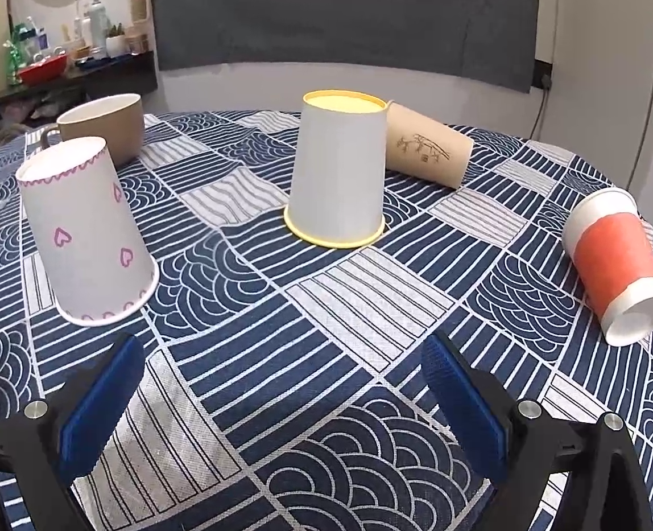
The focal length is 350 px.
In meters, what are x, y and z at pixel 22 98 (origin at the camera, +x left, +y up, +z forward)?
(0.935, 0.513, 0.685)

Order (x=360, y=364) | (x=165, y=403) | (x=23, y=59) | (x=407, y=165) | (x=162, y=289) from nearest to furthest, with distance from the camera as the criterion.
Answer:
(x=165, y=403), (x=360, y=364), (x=162, y=289), (x=407, y=165), (x=23, y=59)

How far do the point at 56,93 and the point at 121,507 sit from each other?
3.661ft

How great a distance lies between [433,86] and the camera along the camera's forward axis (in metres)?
0.89

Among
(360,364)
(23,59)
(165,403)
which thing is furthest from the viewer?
(23,59)

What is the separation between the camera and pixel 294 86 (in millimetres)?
926

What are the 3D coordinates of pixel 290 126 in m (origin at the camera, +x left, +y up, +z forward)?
(0.044, 0.180, 0.426)

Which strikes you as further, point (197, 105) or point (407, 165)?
point (197, 105)

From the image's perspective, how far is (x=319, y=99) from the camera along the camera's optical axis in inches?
8.02

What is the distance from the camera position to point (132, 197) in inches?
10.94

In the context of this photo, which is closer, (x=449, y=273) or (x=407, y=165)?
(x=449, y=273)

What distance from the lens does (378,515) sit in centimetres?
11.1

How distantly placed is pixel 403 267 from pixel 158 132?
14.66 inches

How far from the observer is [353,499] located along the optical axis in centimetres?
11.7

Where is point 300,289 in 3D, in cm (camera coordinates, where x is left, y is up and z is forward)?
(1.5, -1.4, 20.4)

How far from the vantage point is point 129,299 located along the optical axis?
176 millimetres

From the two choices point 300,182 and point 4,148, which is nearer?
point 300,182

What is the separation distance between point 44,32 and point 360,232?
53.20 inches

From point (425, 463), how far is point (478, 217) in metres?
0.21

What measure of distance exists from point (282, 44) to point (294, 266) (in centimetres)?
88.3

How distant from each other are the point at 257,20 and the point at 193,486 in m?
1.04

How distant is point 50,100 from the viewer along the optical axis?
0.71m

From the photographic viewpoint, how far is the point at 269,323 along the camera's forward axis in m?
0.18
